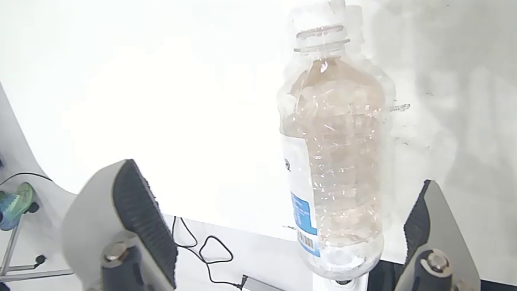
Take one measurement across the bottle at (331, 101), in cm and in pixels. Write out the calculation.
Actual size ≈ 19.0 cm
Edge pixels: (321, 2), (349, 279)
Apparent size = √((349 - 321)² + (279 - 2)²) = 278 px
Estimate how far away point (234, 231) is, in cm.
123.2
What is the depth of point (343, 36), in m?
0.147
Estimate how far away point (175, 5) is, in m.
0.203
